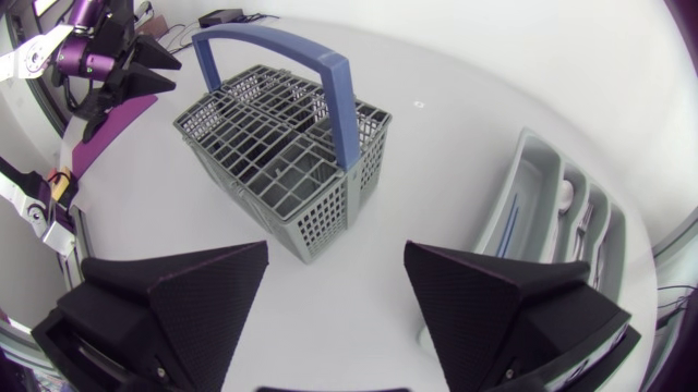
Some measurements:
What distance is pixel [296, 120] from the camera at? Round it.
23 cm.
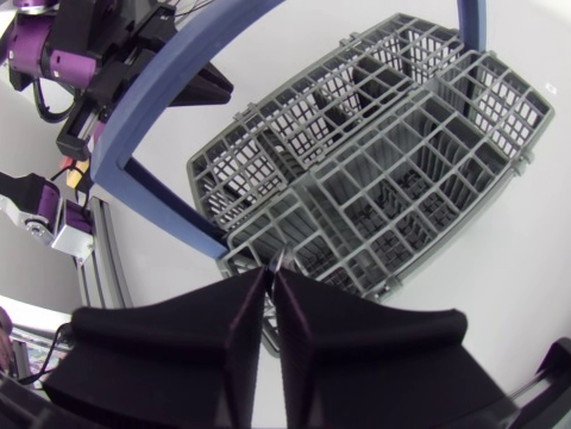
What distance is pixel [380, 135] from the camera at? Round it.
13 cm.
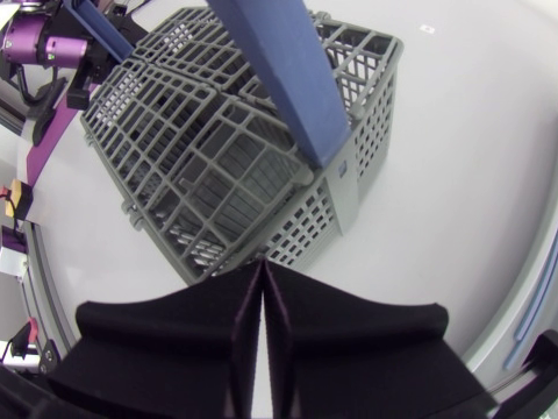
What distance is pixel [459, 190] from the camera at? Round it.
18 cm.
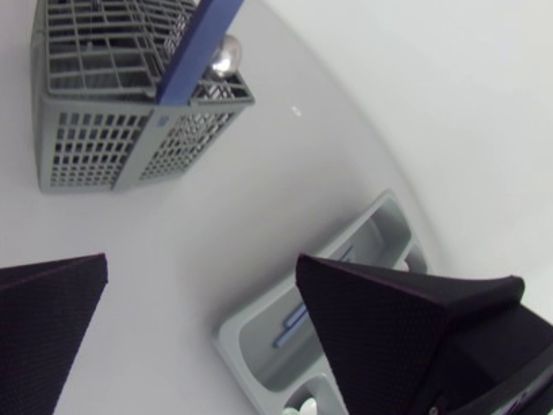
What distance is pixel [7, 10] from the camera at? Round it.
21 cm.
